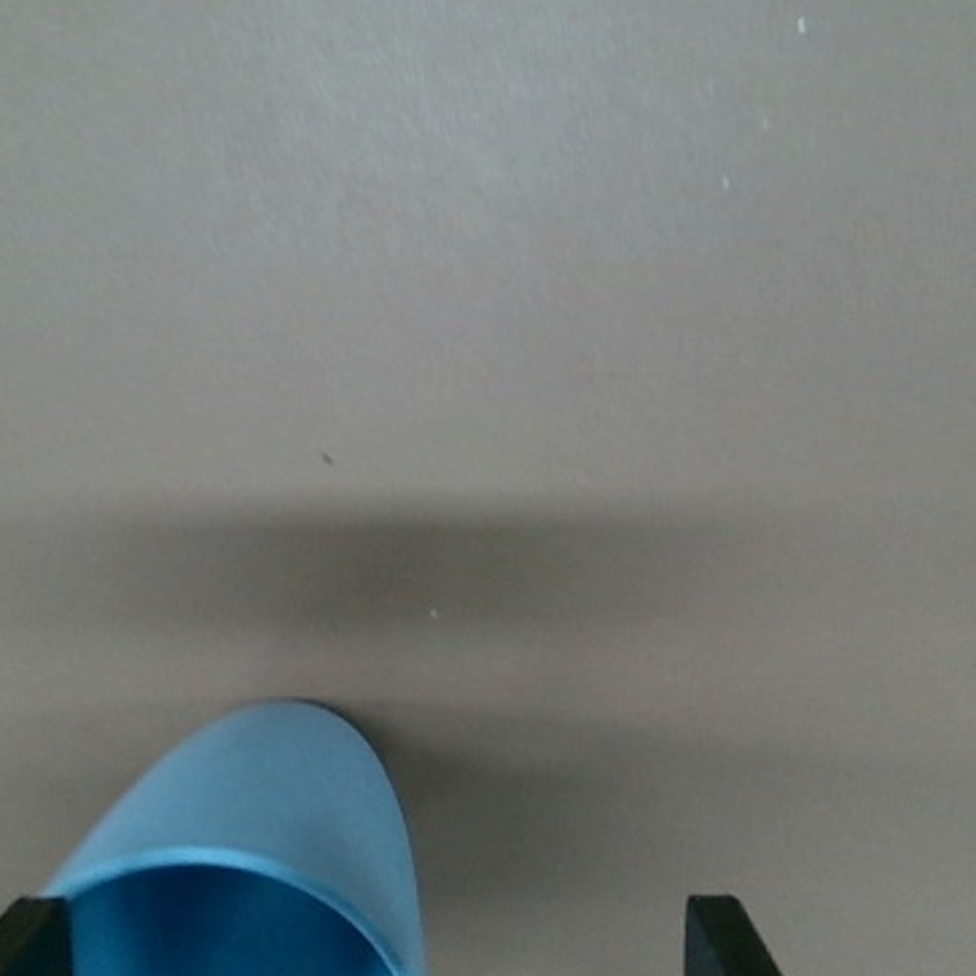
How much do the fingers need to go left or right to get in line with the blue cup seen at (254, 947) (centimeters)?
Just about 3.7 cm left.
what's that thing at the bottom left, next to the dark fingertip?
a blue cup
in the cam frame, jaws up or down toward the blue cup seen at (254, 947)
Direction: down.
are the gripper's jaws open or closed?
open, fingers wide apart
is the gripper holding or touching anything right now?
it isn't clearly gripping anything, though its left finger overlaps the rim of the blue cup in view.
